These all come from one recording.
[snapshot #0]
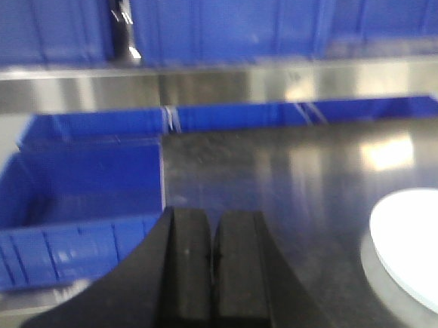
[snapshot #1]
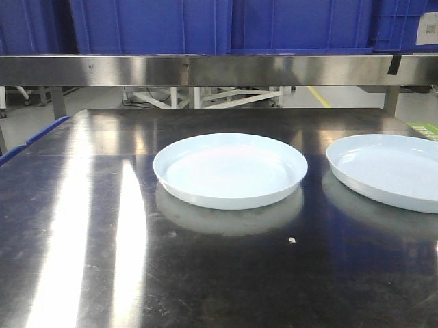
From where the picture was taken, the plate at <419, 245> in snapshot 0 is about 0.406 metres away.
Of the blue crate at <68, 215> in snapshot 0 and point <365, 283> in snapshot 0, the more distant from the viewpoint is the blue crate at <68, 215> in snapshot 0.
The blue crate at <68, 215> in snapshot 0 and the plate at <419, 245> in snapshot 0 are 0.907 metres apart.
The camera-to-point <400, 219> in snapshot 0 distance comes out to 0.437 metres.
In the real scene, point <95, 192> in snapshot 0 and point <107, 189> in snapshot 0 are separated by 0.038 metres, point to point.
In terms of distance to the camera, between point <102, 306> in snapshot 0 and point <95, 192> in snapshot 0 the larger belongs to point <95, 192> in snapshot 0.
